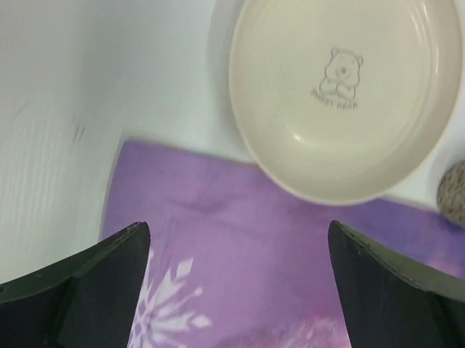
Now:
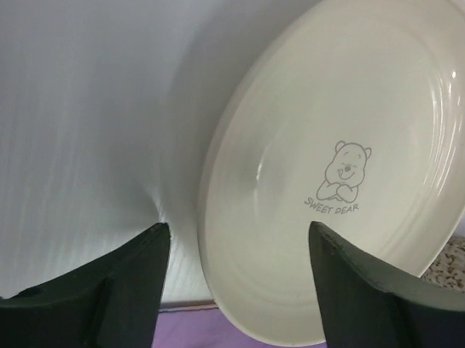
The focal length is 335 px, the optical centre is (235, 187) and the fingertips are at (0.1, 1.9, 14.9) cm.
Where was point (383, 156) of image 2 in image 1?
[374, 64]
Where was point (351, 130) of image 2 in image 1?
[342, 40]
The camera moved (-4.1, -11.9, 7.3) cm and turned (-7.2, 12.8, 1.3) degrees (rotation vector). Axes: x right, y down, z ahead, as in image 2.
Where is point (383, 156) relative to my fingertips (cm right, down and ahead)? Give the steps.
Same point in image 1: (374, 64)
Lens distortion: small
Corrected for the turn = (374, 64) rotated by (7.2, -12.8, -1.3) degrees = (294, 21)
Shift in y = 21 - 156 = -135 px
Pixels from centre = 21 - 187 = -166 px
Depth = (focal length * move down - pixels from centre * move ahead) / shift = (335 * (-11.9) - (-166) * 7.3) / (-135) = (-3986.5 - (-1211.8)) / (-135) = -2774.7 / (-135) = 20.6 cm
Right of the camera = (x - centre x) * depth / focal length = (383 - 235) * 20.6 / 335 = 9.1 cm
Down from the camera = (y - centre y) * depth / focal length = (156 - 187) * 20.6 / 335 = -1.9 cm
Offset = (right, down, depth) - fingertips = (9.1, -1.9, 20.6) - (0.1, 1.9, 14.9) = (9.0, -3.8, 5.7) cm
Is that point where the fingertips would close? no
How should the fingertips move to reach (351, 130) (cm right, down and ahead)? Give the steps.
Same point in image 1: (342, 40)
Lens distortion: small
Corrected for the turn = (342, 40) rotated by (7.2, -12.8, -1.3) degrees = (264, -7)
Shift in y = -7 - 130 = -137 px
Pixels from centre = -7 - 187 = -194 px
Depth = (focal length * move down - pixels from centre * move ahead) / shift = (335 * (-11.9) - (-194) * 7.3) / (-137) = (-3986.5 - (-1416.2)) / (-137) = -2570.3 / (-137) = 18.8 cm
Right of the camera = (x - centre x) * depth / focal length = (351 - 235) * 18.8 / 335 = 6.5 cm
Down from the camera = (y - centre y) * depth / focal length = (130 - 187) * 18.8 / 335 = -3.2 cm
Offset = (right, down, depth) - fingertips = (6.5, -3.2, 18.8) - (0.1, 1.9, 14.9) = (6.4, -5.1, 3.9) cm
Is that point where the fingertips would close? no
